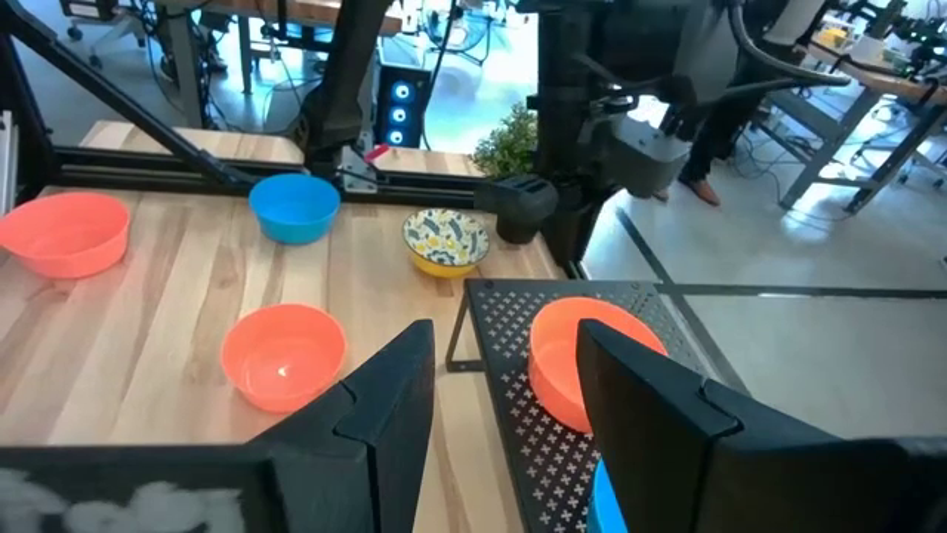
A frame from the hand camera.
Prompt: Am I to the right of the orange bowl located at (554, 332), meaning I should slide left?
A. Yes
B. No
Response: B

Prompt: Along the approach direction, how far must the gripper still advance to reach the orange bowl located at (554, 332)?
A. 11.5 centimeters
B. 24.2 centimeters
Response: B

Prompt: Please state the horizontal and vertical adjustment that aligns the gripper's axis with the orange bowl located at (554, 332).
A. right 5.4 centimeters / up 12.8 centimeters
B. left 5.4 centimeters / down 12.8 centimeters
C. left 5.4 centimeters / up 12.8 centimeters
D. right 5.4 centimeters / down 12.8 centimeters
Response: D

